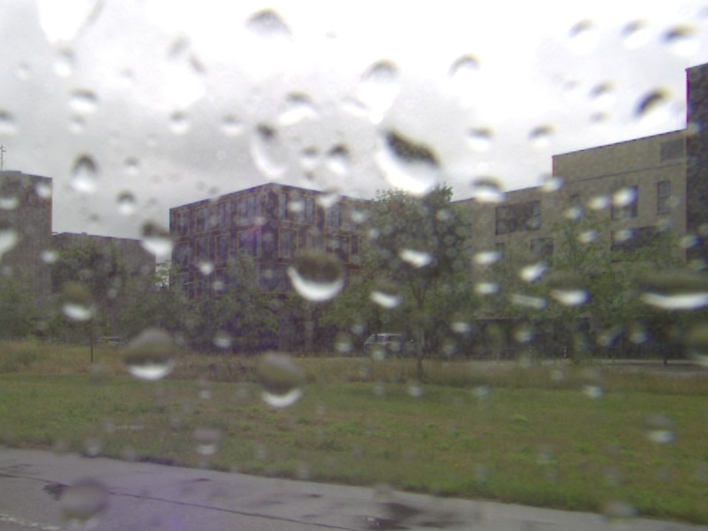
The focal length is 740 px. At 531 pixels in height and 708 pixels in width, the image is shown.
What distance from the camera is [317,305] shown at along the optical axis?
189 feet

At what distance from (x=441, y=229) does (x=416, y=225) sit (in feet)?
3.27

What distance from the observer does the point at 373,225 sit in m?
22.5

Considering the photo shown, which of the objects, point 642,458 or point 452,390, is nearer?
point 642,458

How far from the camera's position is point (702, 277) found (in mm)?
42850

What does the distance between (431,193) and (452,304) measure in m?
29.1

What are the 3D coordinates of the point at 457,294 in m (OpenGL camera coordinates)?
(6.42, -1.86, -49.92)

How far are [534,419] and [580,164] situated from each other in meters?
55.8

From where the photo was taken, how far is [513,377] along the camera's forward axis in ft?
68.6

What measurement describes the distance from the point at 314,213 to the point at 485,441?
67.3 m

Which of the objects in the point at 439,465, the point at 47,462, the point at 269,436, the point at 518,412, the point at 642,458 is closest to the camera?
the point at 47,462

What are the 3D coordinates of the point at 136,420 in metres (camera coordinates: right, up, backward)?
(-3.17, -2.18, -10.41)

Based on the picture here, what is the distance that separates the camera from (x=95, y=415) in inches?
418

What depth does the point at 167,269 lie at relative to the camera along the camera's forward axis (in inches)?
1896

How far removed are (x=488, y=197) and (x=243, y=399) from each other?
54.3 meters

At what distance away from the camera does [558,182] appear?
67.0m

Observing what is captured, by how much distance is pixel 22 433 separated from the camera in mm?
8343

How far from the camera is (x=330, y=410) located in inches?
540

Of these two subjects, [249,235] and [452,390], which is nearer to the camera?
[452,390]

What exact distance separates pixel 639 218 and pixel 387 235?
4282 centimetres

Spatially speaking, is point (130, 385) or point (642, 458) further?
point (130, 385)

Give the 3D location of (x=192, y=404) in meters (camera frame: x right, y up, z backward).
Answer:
(-3.03, -2.52, -13.58)

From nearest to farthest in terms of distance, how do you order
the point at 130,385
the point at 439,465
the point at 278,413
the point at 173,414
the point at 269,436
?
the point at 439,465 → the point at 269,436 → the point at 173,414 → the point at 278,413 → the point at 130,385
